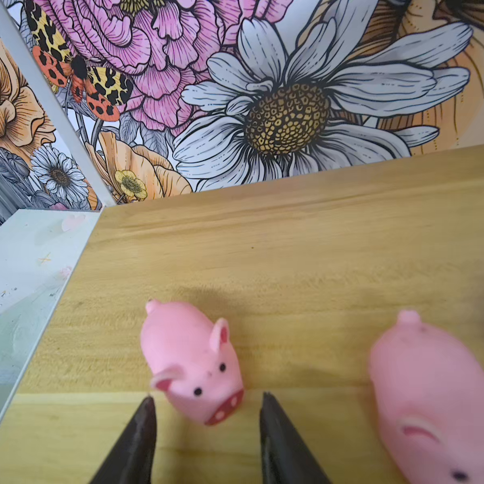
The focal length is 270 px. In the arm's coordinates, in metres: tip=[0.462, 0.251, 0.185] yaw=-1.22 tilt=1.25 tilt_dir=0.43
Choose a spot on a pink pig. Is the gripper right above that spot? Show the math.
Pink pig: at (450, 434)
Going straight down, the gripper lands at: (204, 411)
Offset right in the image ≈ 0.066 m
Offset up in the image ≈ -0.014 m
Image right, in the arm's axes = (cos(yaw), sin(yaw)) = (cos(-1.22), sin(-1.22)) = (0.344, -0.939)
Image up, in the arm's axes = (-sin(yaw), cos(yaw)) = (0.939, 0.344)
Move = offset right × image right + offset up × image up = 0.066 × (0.344, -0.939) + (-0.014) × (0.939, 0.344) = (0.010, -0.067) m
Target = tip + move = (0.462, 0.251) + (0.010, -0.067) = (0.472, 0.184) m
Length of the move = √(0.010² + (-0.067)²) = 0.068 m
Lined up (within 0.02 m)? 0.068 ≥ 0.02, so no
